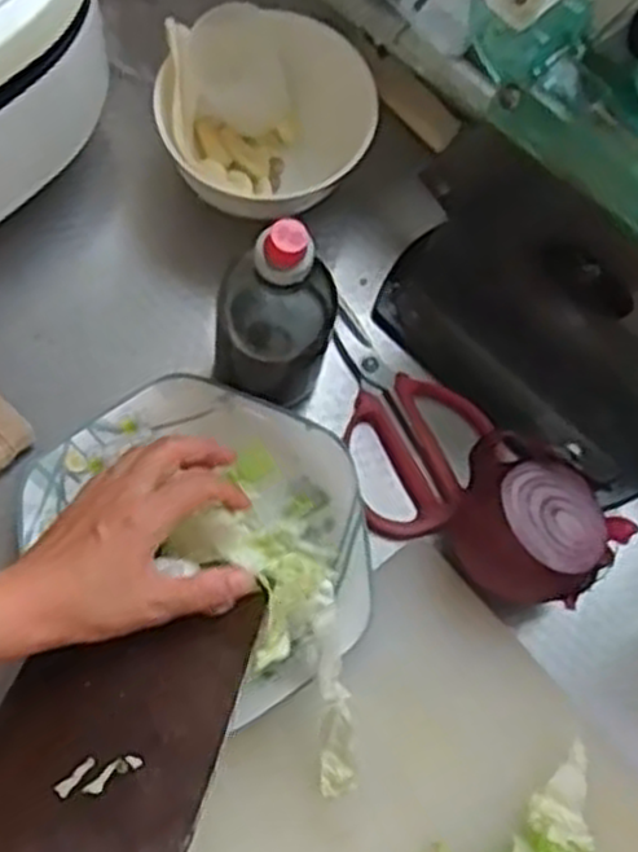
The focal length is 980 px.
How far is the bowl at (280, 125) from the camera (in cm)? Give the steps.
Opposite edges: (152, 111), (379, 111)
Actual span ≈ 14.6 cm
Span in pixels = 379 - 152 = 227 px
Distance = focal length · actual span / span in pixels = 980 · 14.6 / 227 = 63.0 cm
